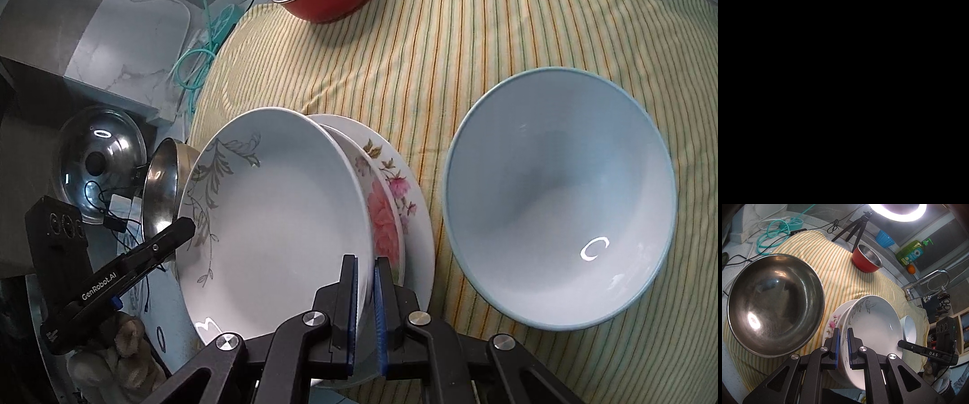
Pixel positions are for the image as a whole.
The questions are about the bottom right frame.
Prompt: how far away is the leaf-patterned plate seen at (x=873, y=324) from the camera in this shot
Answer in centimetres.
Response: 18.8 cm

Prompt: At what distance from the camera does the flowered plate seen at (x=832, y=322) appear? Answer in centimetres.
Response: 16.4 cm

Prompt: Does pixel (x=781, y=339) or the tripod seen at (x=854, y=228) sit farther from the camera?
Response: the tripod seen at (x=854, y=228)

